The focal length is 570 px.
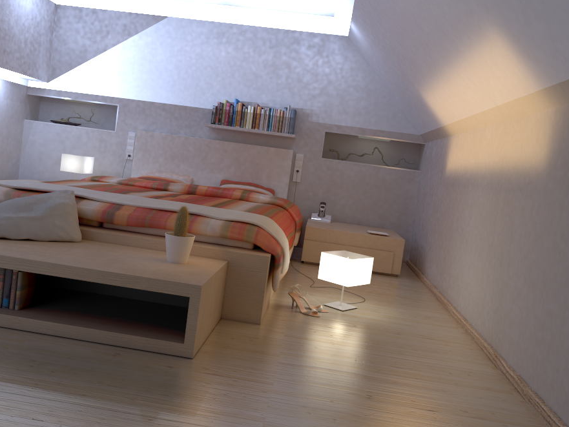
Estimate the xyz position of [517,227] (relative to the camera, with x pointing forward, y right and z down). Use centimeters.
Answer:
(285, 114, 7)

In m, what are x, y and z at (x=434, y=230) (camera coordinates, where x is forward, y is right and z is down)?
(4.80, 1.24, 0.14)

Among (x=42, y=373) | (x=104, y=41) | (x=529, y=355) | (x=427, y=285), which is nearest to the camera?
(x=42, y=373)

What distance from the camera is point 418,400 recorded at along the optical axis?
2.24 meters

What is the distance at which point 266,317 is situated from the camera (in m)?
3.12

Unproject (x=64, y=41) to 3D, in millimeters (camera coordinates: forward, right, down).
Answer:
(5983, -2336, -1834)

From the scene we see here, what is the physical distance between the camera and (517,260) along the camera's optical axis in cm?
278

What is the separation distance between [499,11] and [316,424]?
1815 millimetres

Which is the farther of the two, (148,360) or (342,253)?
(342,253)

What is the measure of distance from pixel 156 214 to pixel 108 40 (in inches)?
141

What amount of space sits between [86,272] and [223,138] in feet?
12.3

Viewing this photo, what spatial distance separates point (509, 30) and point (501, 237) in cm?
110

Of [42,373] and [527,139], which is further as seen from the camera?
[527,139]

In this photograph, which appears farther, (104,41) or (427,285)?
(104,41)

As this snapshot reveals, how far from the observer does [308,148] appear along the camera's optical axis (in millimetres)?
5891

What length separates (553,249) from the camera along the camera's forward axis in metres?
2.39

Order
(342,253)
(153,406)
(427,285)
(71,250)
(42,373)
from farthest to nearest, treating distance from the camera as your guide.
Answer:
(427,285)
(342,253)
(71,250)
(42,373)
(153,406)

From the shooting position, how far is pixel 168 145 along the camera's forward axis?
5887 millimetres

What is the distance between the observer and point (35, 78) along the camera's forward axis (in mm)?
5761

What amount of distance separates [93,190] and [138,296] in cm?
107

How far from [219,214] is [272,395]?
1.40m

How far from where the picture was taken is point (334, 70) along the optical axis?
5814 mm

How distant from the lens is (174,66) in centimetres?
592
